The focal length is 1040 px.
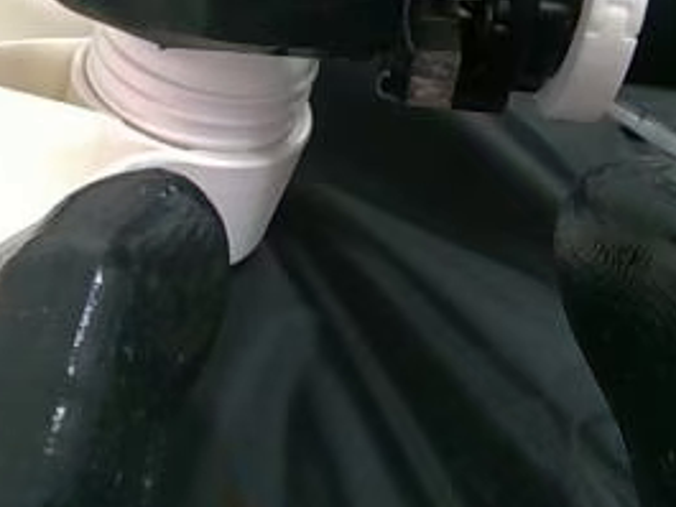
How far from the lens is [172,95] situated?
0.201 m

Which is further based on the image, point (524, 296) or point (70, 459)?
point (524, 296)

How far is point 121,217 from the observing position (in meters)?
0.081

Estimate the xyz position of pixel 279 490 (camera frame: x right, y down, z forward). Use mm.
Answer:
(-11, 42, 190)

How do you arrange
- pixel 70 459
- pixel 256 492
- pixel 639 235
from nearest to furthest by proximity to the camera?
pixel 70 459 → pixel 639 235 → pixel 256 492

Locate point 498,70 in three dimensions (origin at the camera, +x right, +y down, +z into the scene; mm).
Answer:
(31, -36, 200)

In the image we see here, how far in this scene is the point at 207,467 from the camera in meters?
0.189

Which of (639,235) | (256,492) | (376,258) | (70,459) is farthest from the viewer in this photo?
(376,258)

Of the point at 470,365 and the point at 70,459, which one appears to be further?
the point at 470,365

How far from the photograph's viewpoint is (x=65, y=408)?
6.2cm

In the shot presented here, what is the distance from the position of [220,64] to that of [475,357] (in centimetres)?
8.6

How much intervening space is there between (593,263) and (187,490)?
11.2 cm

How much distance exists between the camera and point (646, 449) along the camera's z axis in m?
0.081

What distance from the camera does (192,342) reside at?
8.7 cm

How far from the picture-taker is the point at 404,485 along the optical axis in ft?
0.660

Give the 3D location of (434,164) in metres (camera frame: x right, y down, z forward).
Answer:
(0.026, -0.025, 0.287)

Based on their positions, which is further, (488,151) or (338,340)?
(488,151)

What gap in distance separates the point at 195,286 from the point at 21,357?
23 millimetres

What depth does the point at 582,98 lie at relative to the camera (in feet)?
0.660

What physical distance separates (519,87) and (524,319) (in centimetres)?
6.4

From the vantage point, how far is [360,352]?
8.74 inches

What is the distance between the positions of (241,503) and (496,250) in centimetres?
10.7

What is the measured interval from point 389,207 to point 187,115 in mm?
76
